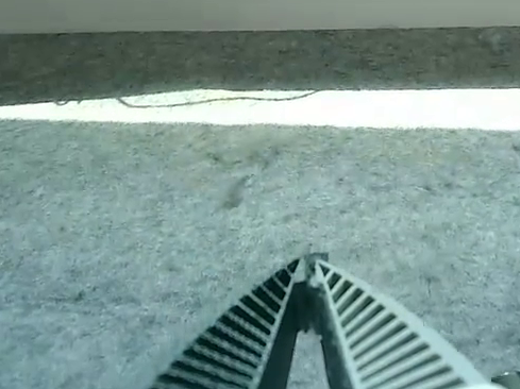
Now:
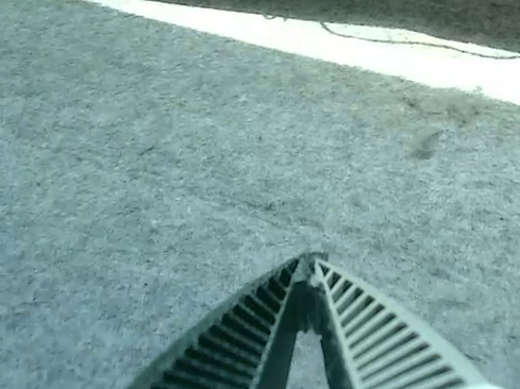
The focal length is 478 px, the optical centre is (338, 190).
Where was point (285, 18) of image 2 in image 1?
[79, 101]
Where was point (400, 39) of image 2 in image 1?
[198, 99]
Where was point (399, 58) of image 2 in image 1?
[199, 117]
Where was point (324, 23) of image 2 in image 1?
[121, 98]
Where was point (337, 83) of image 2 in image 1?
[140, 154]
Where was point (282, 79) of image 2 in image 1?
[81, 163]
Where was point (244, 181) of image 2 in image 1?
[48, 277]
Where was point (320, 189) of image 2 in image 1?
[132, 264]
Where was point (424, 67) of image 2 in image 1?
[225, 121]
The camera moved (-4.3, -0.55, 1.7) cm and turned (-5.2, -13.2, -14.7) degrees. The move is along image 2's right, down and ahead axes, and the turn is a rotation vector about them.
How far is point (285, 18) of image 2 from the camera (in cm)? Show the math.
In image 1: (79, 101)
Lens distortion: small
With the camera's turn undone = (79, 101) rotated by (5.2, 13.2, 14.7) degrees = (236, 19)
Disparity in x = 236 - 285 = -49 px
Pixels from centre = 236 - 338 = -102 px
Depth = (focal length * move right - pixels from centre * move ahead) / disparity = (478 * (-4.3) - (-102) * 1.7) / (-49) = (-2055.4 - (-173.4)) / (-49) = -1882 / (-49) = 38.4 cm
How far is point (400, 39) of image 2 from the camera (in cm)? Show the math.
In image 1: (198, 99)
Lens distortion: small
With the camera's turn undone = (198, 99) rotated by (5.2, 13.2, 14.7) degrees = (341, 39)
Disparity in x = 341 - 400 = -59 px
Pixels from centre = 341 - 338 = 3 px
Depth = (focal length * move right - pixels from centre * move ahead) / disparity = (478 * (-4.3) - 3 * 1.7) / (-59) = (-2055.4 - 5.1) / (-59) = -2060.5 / (-59) = 34.9 cm
